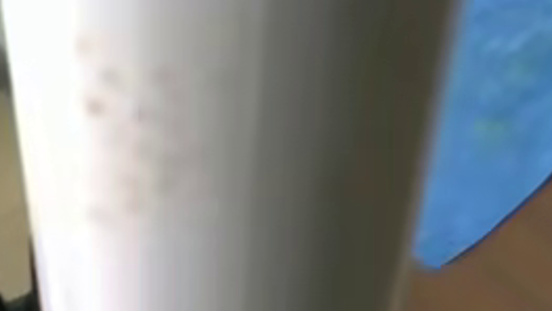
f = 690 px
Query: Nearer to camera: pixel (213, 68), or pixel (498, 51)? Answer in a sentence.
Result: Pixel (213, 68) is closer.
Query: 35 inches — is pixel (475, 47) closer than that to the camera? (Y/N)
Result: Y
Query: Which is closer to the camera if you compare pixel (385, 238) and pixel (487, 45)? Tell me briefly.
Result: Pixel (385, 238), it seems.
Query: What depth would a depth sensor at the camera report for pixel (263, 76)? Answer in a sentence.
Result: The camera is 1.6 inches from pixel (263, 76).
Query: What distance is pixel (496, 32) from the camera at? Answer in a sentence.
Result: It's about 24.6 inches away.
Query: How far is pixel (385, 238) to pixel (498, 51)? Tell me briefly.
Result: Close to 23.2 inches.
